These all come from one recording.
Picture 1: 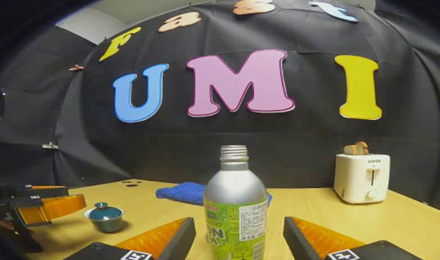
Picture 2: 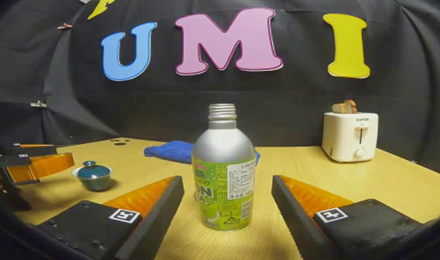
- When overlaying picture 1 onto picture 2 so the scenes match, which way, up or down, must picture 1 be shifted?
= up
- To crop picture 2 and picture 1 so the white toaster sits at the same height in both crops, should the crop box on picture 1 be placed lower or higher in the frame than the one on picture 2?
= lower
